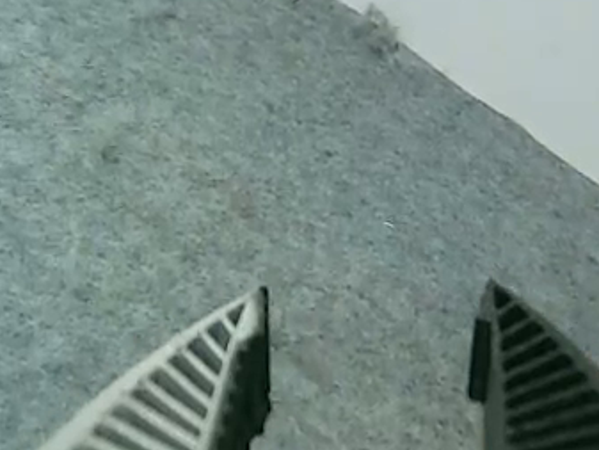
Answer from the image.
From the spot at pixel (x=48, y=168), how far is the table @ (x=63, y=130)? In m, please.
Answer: ~0.026 m
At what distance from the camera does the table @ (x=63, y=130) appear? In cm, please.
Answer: ~37.8 cm
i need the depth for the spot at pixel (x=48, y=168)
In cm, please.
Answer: ~36.0 cm
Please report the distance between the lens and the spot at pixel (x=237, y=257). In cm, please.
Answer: ~36.5 cm
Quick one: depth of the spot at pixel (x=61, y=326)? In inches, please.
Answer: ~12.2 in
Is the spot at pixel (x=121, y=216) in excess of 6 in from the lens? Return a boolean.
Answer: true
